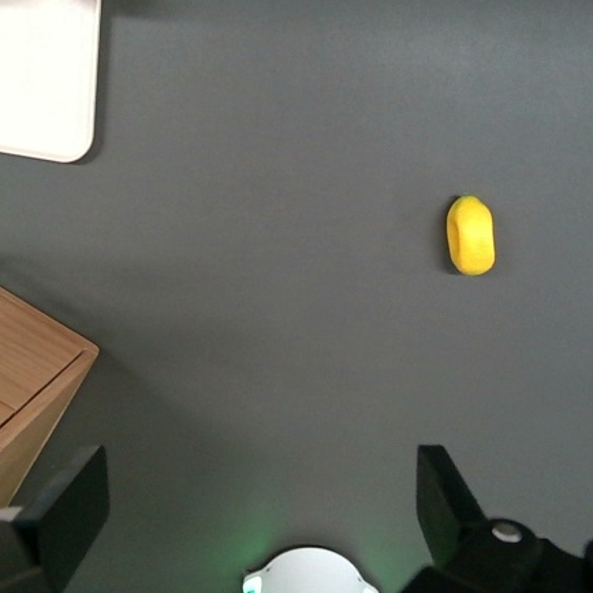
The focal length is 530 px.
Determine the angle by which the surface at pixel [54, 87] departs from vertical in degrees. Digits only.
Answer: 89
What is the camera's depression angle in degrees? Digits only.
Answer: 71
